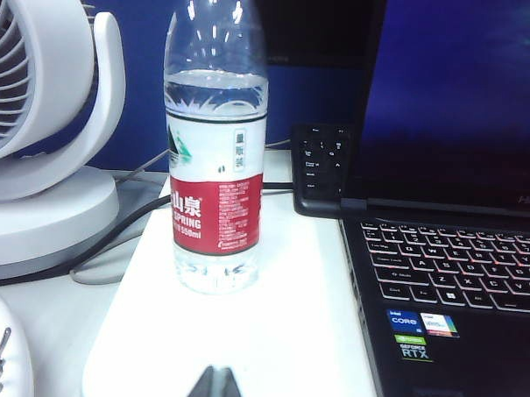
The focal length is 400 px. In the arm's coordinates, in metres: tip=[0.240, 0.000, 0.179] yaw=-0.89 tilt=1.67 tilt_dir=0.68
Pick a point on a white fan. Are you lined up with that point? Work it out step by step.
White fan: at (40, 208)
Going straight down, the gripper lands: below the image
Gap right in the image ~ -0.202 m
Gap up in the image ~ 0.282 m
Image right, in the arm's axes = (cos(yaw), sin(yaw)) = (cos(-0.89), sin(-0.89)) = (0.629, -0.777)
Image up, in the arm's axes = (-sin(yaw), cos(yaw)) = (0.777, 0.629)
Move = gap right * image right + gap up * image up = -0.202 * (0.629, -0.777) + 0.282 * (0.777, 0.629) = (0.092, 0.334) m
Goal = tip + move = (0.240, 0.000) + (0.092, 0.334) = (0.332, 0.334) m
Length of the move = sqrt(0.092**2 + 0.334**2) = 0.346 m
Lined up (within 0.02 m)? 0.346 >= 0.02, so no
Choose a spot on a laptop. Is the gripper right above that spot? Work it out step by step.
Laptop: at (434, 206)
Going straight down, the gripper lands: below the image
Gap right in the image ~ 0.174 m
Gap up in the image ~ 0.276 m
Image right, in the arm's axes = (cos(yaw), sin(yaw)) = (cos(-0.89), sin(-0.89)) = (0.629, -0.777)
Image up, in the arm's axes = (-sin(yaw), cos(yaw)) = (0.777, 0.629)
Move = gap right * image right + gap up * image up = 0.174 * (0.629, -0.777) + 0.276 * (0.777, 0.629) = (0.324, 0.038) m
Goal = tip + move = (0.240, 0.000) + (0.324, 0.038) = (0.564, 0.038) m
Length of the move = sqrt(0.324**2 + 0.038**2) = 0.326 m
Lined up (within 0.02 m)? 0.326 >= 0.02, so no
